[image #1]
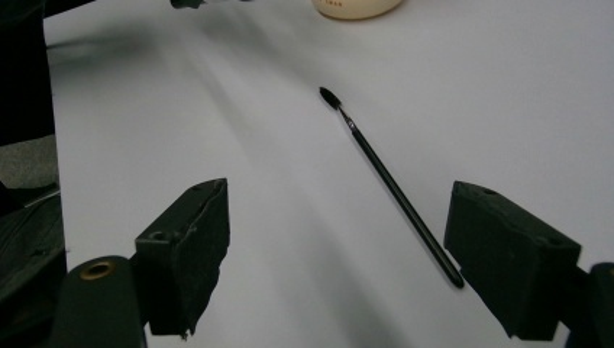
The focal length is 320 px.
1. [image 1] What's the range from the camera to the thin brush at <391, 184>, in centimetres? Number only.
18.8
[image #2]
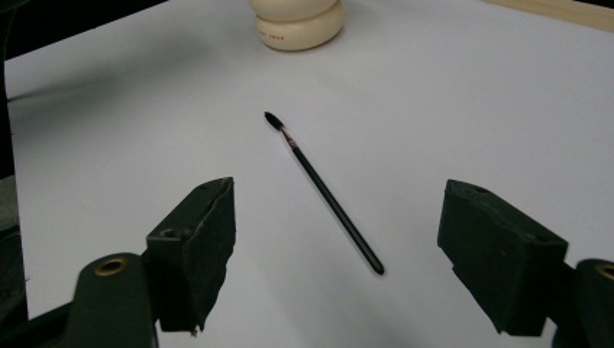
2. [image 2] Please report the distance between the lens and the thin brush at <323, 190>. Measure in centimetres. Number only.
21.6
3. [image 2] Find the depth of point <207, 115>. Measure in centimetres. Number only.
29.8
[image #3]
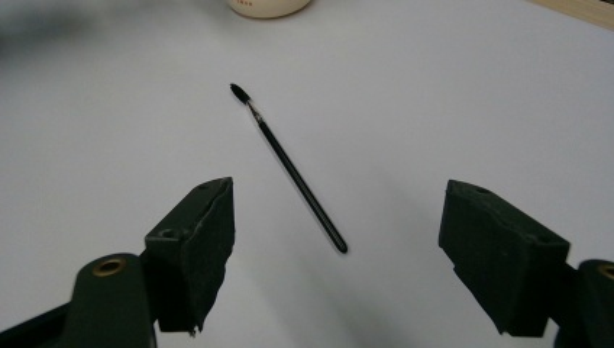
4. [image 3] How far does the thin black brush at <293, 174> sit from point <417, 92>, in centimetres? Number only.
12.2
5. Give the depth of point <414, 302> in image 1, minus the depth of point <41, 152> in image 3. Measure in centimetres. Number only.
-9.2
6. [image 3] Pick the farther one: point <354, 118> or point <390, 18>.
point <390, 18>
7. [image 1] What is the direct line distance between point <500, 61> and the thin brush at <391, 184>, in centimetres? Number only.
14.5
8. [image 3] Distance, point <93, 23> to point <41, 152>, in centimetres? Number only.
19.0
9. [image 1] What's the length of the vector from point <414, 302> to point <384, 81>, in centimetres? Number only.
16.7
